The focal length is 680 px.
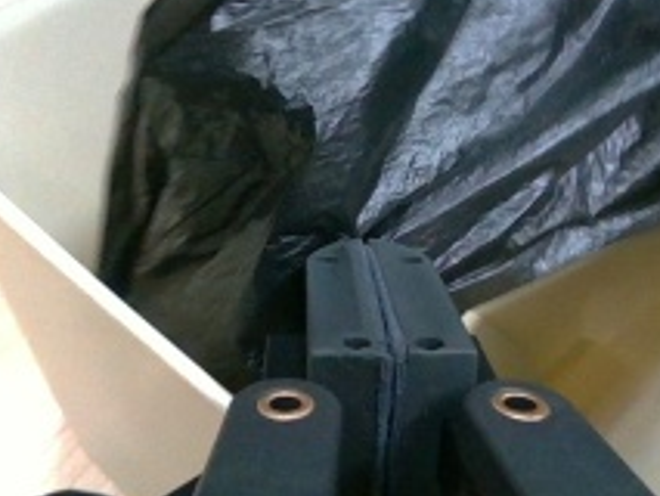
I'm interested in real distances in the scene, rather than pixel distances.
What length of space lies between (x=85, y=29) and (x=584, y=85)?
112 mm

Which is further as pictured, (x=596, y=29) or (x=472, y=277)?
(x=596, y=29)

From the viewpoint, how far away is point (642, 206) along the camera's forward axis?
0.142m

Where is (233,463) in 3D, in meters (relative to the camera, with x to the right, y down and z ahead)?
(-0.009, 0.020, 0.062)

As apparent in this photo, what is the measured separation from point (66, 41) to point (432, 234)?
0.303 feet

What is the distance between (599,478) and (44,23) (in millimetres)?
138

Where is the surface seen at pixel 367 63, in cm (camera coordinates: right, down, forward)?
(0.7, -3.8, 14.1)

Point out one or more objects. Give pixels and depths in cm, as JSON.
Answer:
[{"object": "bag", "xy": [512, 75], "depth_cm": 14.8}]

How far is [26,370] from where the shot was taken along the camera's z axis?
237 millimetres

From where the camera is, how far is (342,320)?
8.8 centimetres

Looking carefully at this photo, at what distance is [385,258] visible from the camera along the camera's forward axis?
11.0 cm

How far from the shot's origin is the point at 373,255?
0.111 meters

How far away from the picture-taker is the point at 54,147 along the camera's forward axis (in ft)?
0.525

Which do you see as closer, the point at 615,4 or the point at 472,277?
the point at 472,277

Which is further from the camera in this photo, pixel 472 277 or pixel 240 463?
pixel 472 277

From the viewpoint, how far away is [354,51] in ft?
0.466

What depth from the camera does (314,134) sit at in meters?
0.131

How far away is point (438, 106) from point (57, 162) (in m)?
0.092
